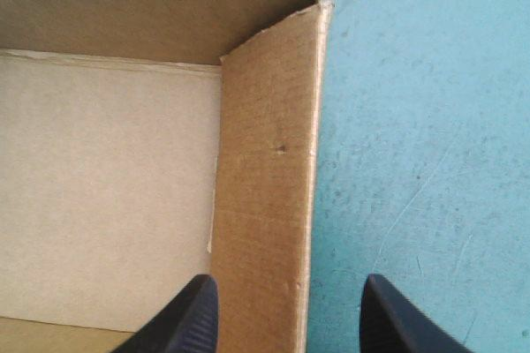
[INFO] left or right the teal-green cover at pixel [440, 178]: Right
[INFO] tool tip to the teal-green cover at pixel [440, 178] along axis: 161 millimetres
